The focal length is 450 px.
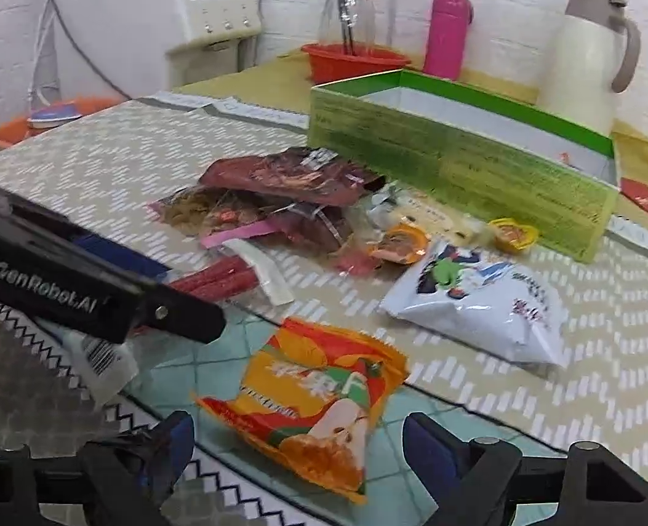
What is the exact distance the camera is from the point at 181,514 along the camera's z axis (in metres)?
0.146

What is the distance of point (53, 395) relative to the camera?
18.2 centimetres

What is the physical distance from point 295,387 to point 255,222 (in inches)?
5.64

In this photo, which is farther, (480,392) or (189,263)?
(189,263)

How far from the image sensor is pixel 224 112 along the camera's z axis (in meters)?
0.548

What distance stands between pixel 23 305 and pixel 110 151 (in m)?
0.370

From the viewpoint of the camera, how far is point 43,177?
0.376 meters

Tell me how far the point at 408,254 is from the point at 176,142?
29.7 centimetres

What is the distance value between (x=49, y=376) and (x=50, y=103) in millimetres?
1044

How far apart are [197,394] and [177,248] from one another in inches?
4.81

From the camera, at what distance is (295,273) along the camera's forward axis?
0.919ft

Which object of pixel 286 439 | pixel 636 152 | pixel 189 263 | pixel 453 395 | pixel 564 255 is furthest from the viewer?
pixel 636 152

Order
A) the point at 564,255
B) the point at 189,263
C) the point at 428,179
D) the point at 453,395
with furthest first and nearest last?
the point at 428,179 → the point at 564,255 → the point at 189,263 → the point at 453,395

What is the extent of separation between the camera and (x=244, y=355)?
220 mm

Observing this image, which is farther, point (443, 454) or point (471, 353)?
point (471, 353)

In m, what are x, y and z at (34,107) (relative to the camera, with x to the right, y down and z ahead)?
(-0.703, -0.403, 0.923)

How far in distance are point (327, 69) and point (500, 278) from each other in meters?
0.551

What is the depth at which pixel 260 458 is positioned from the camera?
17.2 cm

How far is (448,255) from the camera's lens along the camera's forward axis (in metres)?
0.267

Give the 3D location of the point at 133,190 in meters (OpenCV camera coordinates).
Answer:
(-0.158, -0.063, 0.357)

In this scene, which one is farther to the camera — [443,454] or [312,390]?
[312,390]

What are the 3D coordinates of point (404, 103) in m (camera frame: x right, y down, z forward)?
(0.106, -0.209, 0.570)

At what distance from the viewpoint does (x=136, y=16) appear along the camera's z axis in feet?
2.404
